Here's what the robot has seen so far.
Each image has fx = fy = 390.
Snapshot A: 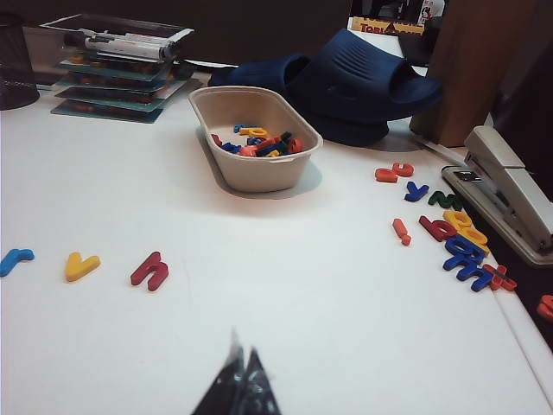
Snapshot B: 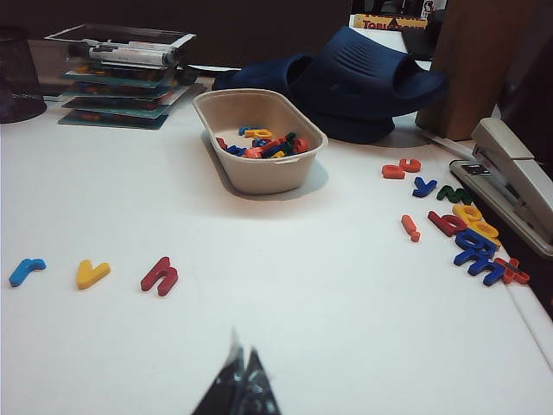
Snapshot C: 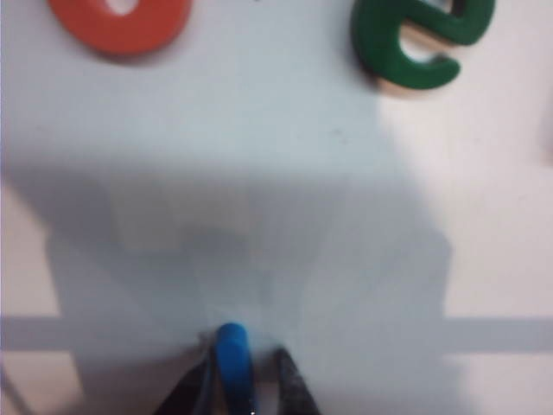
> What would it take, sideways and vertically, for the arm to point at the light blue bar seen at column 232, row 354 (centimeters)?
0.1 centimeters left, 1.3 centimeters up
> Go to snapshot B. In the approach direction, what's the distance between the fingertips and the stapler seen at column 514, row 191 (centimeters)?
Approx. 27.3 centimeters
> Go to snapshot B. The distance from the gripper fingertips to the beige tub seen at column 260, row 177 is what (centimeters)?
Approx. 27.8 centimeters
